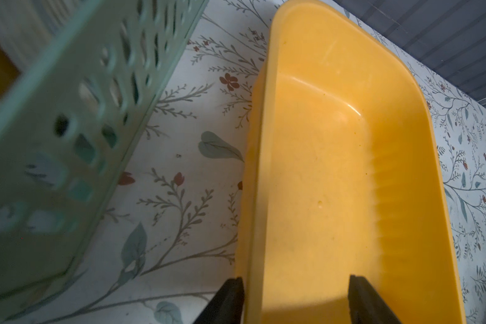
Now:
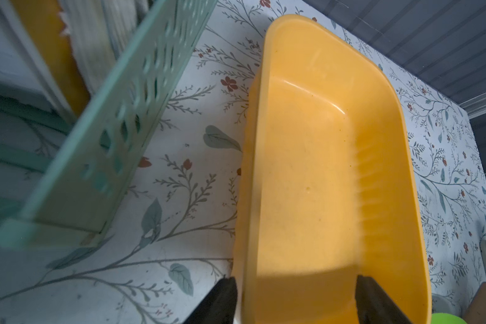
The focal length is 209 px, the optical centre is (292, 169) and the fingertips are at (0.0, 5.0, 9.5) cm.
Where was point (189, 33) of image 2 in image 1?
[181, 22]
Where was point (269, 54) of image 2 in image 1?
[277, 46]
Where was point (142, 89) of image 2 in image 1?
[109, 92]
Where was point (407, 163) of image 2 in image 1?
[436, 175]
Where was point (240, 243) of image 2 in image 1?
[241, 268]
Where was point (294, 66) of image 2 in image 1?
[304, 60]
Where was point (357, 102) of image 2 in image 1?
[375, 102]
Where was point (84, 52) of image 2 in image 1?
[7, 32]
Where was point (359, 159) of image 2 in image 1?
[377, 166]
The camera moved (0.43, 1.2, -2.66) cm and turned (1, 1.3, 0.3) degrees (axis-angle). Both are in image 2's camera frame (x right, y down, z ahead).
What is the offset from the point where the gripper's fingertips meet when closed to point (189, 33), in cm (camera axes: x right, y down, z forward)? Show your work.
Same point in image 1: (181, 22)
Lens distortion: small
With the camera's turn undone = (181, 22) rotated by (-1, -1.3, -0.3) degrees = (175, 26)
Shift in x = 175 - 189 = -14 px
Pixels from centre = 175 - 292 = -117 px
Depth = (focal length * move right - pixels from centre * move ahead) / shift = (209 * 0.43 - (-117) * (-2.66)) / (-14) = (89.87 - 311.22) / (-14) = -221.35 / (-14) = 15.8 cm
Right of the camera ≈ -7.8 cm
Down from the camera ≈ -9.7 cm
From the fingertips = (right, down, depth) - fingertips = (-7.8, -9.7, 15.8) - (0.0, 5.0, 9.5) = (-7.8, -14.7, 6.3) cm
Between the fingers? no
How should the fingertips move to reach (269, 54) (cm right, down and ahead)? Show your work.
Same point in image 1: (277, 46)
Lens distortion: small
With the camera's turn undone = (277, 46) rotated by (-1, -1.3, -0.3) degrees = (272, 51)
Shift in x = 272 - 269 = 3 px, too small to triangulate
Depth by eye ≈ 14.2 cm
Right of the camera ≈ -1.6 cm
Down from the camera ≈ -7.3 cm
From the fingertips = (right, down, depth) - fingertips = (-1.6, -7.3, 14.2) - (0.0, 5.0, 9.5) = (-1.6, -12.3, 4.7) cm
Between the fingers? no
